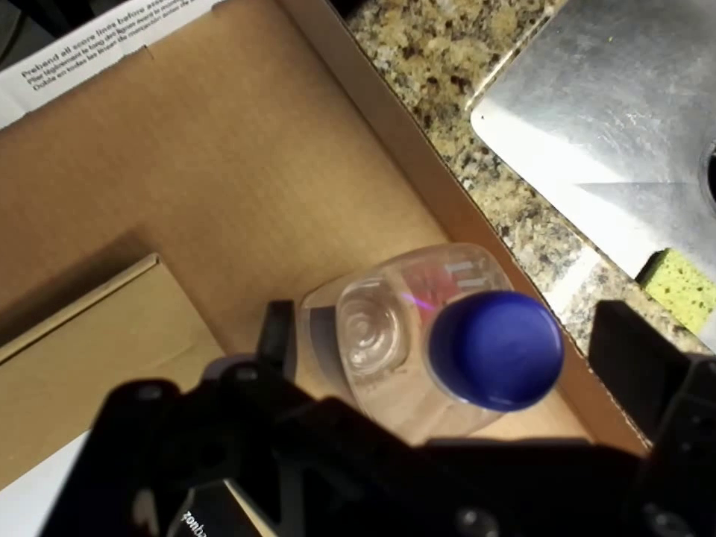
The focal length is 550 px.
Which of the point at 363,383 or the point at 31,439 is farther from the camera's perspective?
the point at 31,439

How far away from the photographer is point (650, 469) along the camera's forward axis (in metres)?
0.080

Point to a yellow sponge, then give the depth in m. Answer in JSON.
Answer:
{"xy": [680, 291], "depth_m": 0.520}

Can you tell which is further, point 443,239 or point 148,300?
point 443,239

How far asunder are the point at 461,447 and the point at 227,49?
0.915ft

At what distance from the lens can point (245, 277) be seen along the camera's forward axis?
300 millimetres

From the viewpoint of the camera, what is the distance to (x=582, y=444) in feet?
0.327

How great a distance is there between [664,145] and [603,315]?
48.5 cm

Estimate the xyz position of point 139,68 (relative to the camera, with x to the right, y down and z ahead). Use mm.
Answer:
(-121, -111, 299)

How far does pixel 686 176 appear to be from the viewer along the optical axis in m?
0.559

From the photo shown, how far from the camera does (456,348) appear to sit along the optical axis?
0.135 metres

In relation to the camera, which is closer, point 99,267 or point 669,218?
point 99,267

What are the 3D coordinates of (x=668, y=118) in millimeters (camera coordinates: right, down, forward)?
(314, -151, 561)

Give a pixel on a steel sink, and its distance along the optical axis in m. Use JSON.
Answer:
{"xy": [609, 142], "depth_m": 0.542}

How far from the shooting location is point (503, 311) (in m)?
0.135

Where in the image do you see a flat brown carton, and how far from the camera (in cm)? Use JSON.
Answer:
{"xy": [89, 374], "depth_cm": 25.4}

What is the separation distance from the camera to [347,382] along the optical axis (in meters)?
0.183

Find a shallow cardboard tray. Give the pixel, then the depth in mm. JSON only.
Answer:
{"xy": [223, 133], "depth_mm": 306}

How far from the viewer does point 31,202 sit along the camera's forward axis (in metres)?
0.281

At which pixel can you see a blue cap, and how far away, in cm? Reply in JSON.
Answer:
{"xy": [497, 351], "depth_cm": 13.3}

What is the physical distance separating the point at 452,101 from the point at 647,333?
0.768 feet

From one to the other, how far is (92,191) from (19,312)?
2.84 inches
